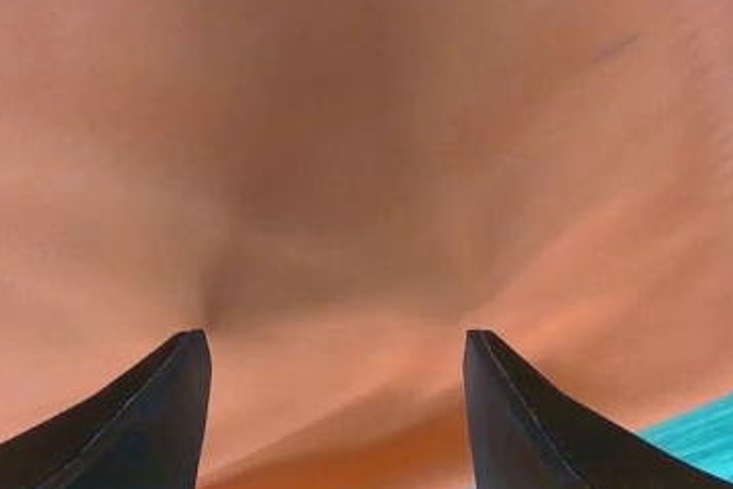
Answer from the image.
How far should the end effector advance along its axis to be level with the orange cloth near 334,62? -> 22 mm
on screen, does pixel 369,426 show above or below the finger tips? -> below
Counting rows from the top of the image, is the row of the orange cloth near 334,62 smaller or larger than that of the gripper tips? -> smaller
